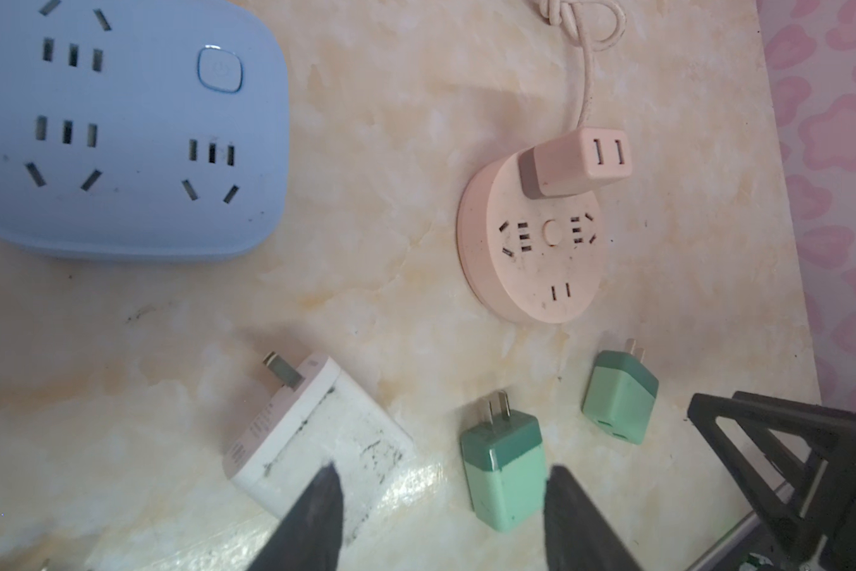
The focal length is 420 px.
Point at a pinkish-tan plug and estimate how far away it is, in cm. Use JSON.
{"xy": [578, 162], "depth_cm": 21.1}
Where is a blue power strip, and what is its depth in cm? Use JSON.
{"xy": [112, 112], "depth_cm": 14.4}
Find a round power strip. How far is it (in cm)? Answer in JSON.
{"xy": [533, 257], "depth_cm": 24.3}
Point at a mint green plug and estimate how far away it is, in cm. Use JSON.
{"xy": [502, 471], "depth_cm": 21.7}
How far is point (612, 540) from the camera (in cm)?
7.1
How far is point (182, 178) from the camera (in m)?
0.153
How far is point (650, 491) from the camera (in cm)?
31.9
